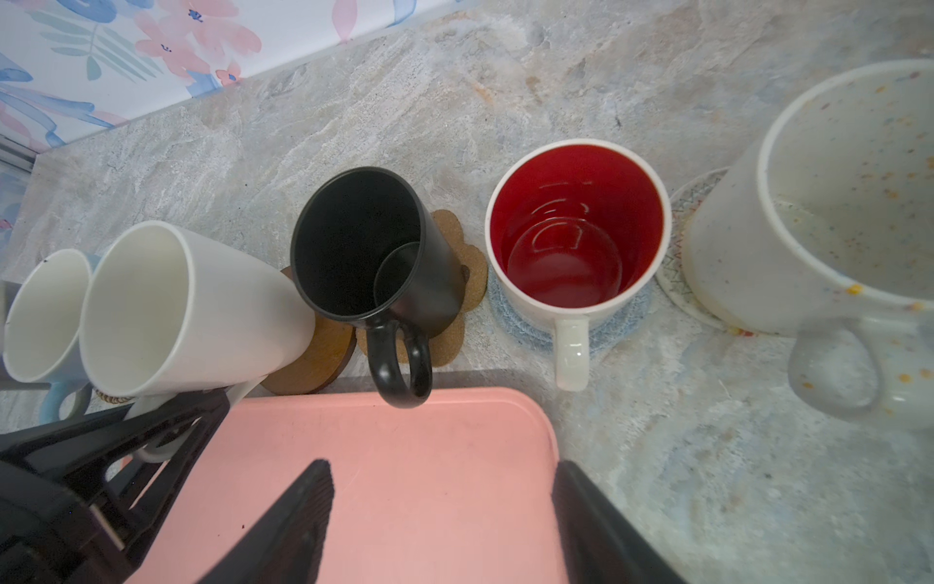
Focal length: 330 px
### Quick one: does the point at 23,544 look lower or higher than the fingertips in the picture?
lower

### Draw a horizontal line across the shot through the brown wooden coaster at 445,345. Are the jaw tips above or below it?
below

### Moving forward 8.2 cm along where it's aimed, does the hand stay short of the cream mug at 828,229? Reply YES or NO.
YES

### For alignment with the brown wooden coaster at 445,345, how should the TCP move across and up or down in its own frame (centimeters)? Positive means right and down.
(0.5, 5.8)

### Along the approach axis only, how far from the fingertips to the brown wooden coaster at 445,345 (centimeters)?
14.1

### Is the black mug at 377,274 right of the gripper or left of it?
left

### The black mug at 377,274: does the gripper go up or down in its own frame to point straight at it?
down

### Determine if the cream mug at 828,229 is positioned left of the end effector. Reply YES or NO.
NO

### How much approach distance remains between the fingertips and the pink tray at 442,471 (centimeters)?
8.9

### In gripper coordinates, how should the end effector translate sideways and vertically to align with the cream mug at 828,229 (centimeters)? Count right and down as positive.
(22.2, -3.3)

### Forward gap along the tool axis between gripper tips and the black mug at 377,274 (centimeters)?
18.4

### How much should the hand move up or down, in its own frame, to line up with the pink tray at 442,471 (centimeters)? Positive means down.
11.9

